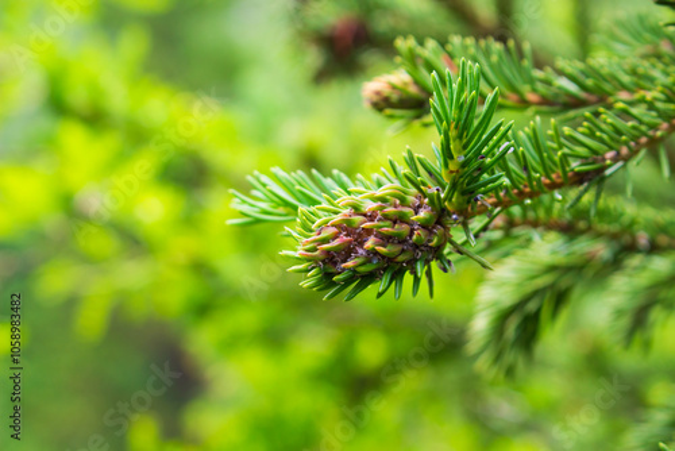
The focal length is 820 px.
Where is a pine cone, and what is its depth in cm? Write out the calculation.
Position in the image: (374, 242)
Edge pixels: (290, 269), (447, 223)
Size in the image = sqrt((447 - 290)^2 + (269 - 223)^2) = 164 px
Physical size ≈ 3.0 cm
Depth = focal length * physical size / size in the image = 820 * 3.0 / 164 = 15.0 cm
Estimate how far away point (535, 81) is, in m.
0.195
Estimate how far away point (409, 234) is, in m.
0.151
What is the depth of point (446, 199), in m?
0.154
